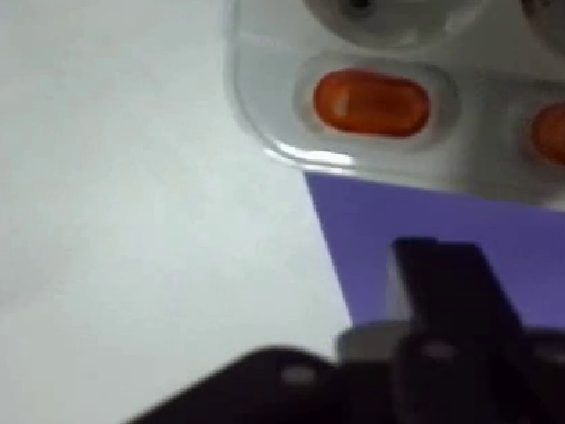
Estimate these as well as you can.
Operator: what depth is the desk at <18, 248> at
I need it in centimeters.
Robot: 26.5 cm
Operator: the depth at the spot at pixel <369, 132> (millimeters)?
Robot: 198 mm
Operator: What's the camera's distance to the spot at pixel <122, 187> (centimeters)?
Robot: 25.4 cm
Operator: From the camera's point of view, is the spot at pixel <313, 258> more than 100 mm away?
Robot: yep
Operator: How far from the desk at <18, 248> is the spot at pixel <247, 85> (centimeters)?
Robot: 9.7 cm
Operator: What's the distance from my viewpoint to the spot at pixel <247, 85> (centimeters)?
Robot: 19.9 cm
